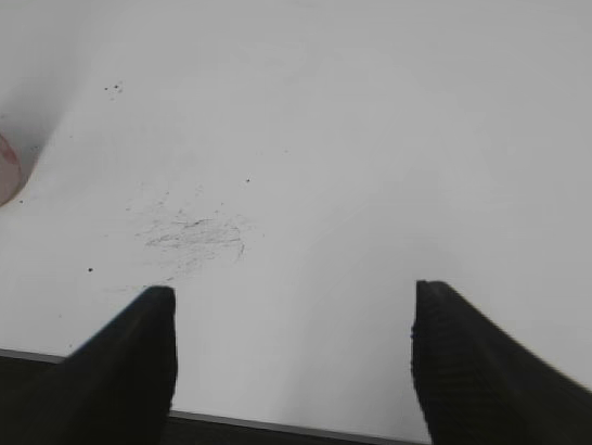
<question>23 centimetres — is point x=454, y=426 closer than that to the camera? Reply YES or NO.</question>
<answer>YES</answer>
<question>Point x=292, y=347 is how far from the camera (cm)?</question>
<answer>35.4 centimetres</answer>
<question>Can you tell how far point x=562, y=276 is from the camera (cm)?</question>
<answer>38.0 centimetres</answer>
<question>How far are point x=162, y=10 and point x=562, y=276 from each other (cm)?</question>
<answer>46.1 centimetres</answer>
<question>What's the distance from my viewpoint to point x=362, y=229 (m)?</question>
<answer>0.406 metres</answer>
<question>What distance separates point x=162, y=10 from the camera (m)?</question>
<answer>0.564 metres</answer>
